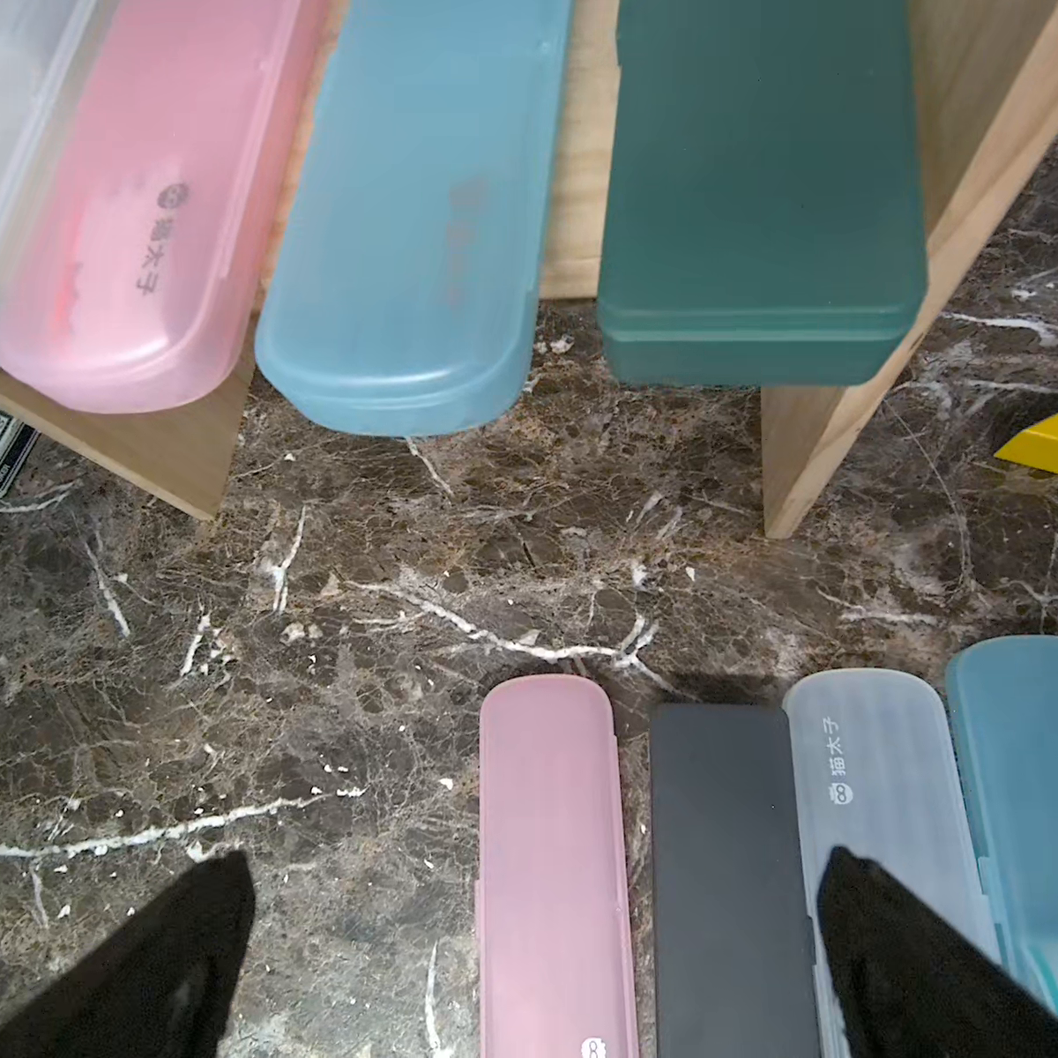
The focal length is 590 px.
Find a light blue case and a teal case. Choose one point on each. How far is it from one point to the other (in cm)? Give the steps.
Light blue case: at (397, 324), depth ≈ 15.1 cm
Teal case: at (761, 258), depth ≈ 13.1 cm
Difference in the image plane ≈ 8.5 cm
Depth difference = 15.1 - 13.1 = 2.0 cm
Distance = √(difference in the image plane² + depth difference²) = √(8.5² + 2.0²) = 8.7 cm
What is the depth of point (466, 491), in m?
0.397
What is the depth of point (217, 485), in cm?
42.6
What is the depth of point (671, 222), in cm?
13.8
